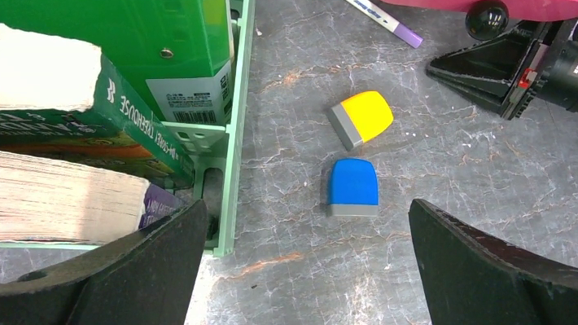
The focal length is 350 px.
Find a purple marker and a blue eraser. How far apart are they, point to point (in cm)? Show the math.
Purple marker: at (374, 15), depth: about 36.6 cm
Blue eraser: at (353, 186), depth: about 30.9 cm
Gap across the image: about 17.7 cm
Depth gap = 36.6 - 30.9 = 5.7 cm
Total distance = sqrt(gap across the image^2 + depth gap^2) = sqrt(17.7^2 + 5.7^2) = 18.6 cm
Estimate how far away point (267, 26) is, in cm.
35.2
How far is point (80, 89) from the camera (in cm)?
11.2
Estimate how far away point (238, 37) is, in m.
0.258
